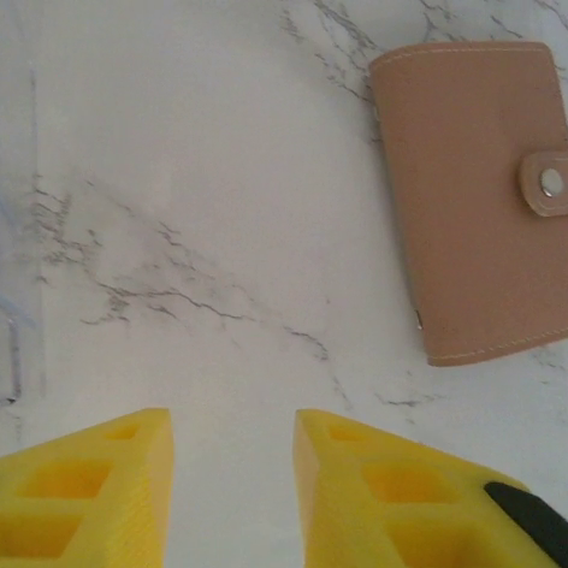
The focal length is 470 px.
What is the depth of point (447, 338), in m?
0.15
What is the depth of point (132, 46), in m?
0.15
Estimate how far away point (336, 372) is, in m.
0.16
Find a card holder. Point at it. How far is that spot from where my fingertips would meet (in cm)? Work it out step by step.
Where the fingertips would meet: at (234, 433), depth ≈ 9.5 cm
Card holder: at (490, 199), depth ≈ 15.3 cm
Forward = object depth − fingertip depth = 15.3 − 9.5 = 5.8 cm
Right of the fingertips ≈ 8.5 cm
Down from the fingertips ≈ -5.8 cm
Total distance = √(forward² + right² + down²) = √(5.8² + 8.5² + (-5.8)²) = 11.8 cm
